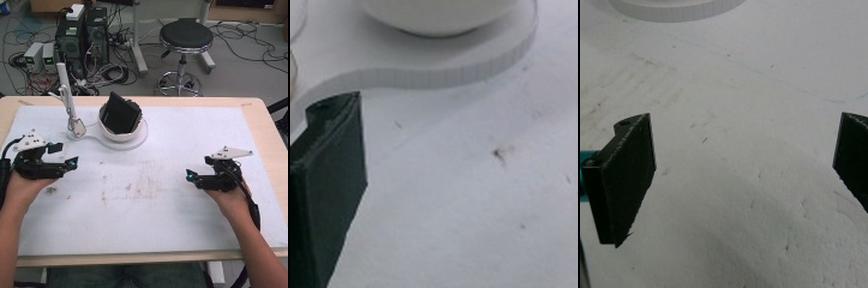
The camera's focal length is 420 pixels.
[request] Compared with the spot at pixel <450, 267>, is the spot at pixel <333, 41> farther from the camera?
[reply] Yes
[request] Compared with the spot at pixel <470, 24>, is the spot at pixel <407, 181> farther from the camera?
[reply] No
[request] Compared with the spot at pixel <300, 250>, is the spot at pixel <399, 168> farther from the camera?
[reply] Yes
[request] From this vantage point, how far off is the spot at pixel <485, 14> (millimetres)?
[reply] 242 millimetres
